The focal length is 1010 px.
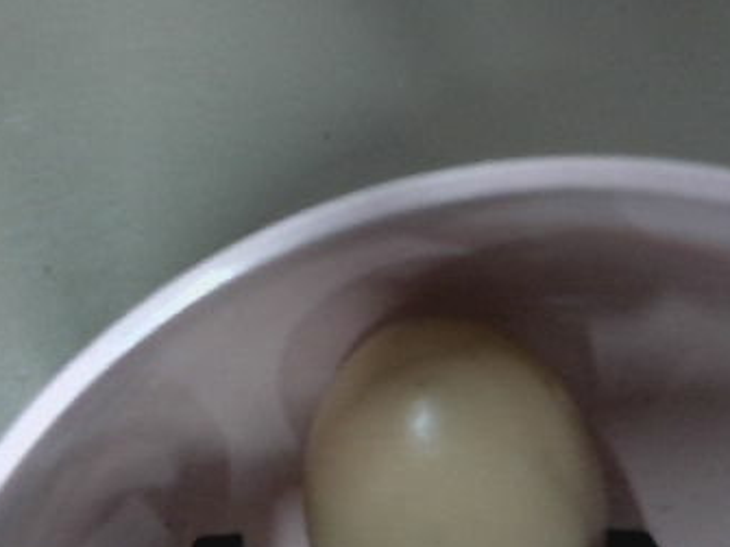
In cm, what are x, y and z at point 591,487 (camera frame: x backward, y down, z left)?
(-14.8, 3.1, -3.3)

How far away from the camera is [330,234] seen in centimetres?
16.1

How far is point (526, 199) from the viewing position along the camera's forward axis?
16.0 cm

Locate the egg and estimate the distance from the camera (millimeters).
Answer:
[456,508], 142 millimeters

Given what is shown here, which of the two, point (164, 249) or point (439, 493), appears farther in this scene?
point (164, 249)

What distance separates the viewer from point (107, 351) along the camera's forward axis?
15.9cm

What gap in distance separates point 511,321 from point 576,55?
0.05m

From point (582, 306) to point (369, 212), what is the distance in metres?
0.04

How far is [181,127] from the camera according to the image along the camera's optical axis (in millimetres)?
169

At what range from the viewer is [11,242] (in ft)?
0.56

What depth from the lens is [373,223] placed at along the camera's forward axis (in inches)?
6.32

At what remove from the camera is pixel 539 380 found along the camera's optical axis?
15.3cm

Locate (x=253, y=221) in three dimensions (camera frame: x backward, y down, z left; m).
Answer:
(-0.171, -0.009, 0.019)

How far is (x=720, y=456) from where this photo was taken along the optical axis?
0.550 ft

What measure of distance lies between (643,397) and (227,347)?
69 millimetres

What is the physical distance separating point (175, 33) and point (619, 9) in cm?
7.5
